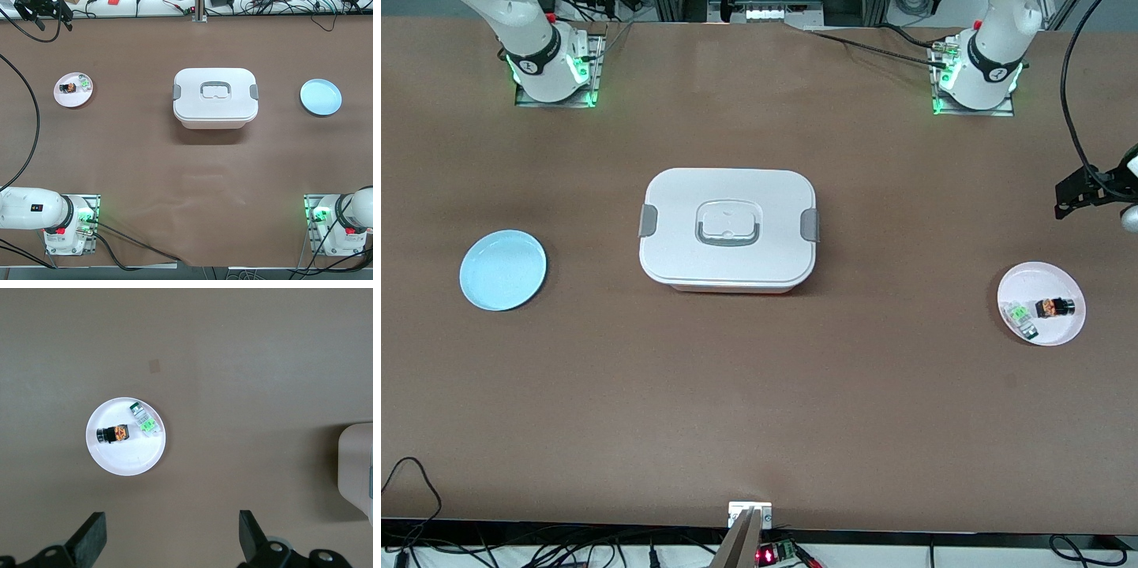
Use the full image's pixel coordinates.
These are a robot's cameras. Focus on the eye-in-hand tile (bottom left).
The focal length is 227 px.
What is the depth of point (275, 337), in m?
0.52
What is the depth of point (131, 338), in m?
0.52
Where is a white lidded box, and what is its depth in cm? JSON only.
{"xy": [357, 463], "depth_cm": 47.7}
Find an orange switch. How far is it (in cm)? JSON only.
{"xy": [114, 434], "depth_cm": 51.1}
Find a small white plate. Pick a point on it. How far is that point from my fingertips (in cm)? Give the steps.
Where the fingertips would meet: at (174, 515), depth ≈ 16.4 cm
Small white plate: at (128, 461), depth ≈ 54.9 cm
Forward = object depth - fingertip depth = 54.9 - 16.4 = 38.5 cm
Right of the fingertips ≈ -13.5 cm
Down from the fingertips ≈ 1.4 cm
Straight-line distance = √(forward² + right² + down²) = √(38.5² + (-13.5)² + 1.4²) = 40.8 cm
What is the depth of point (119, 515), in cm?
56.6
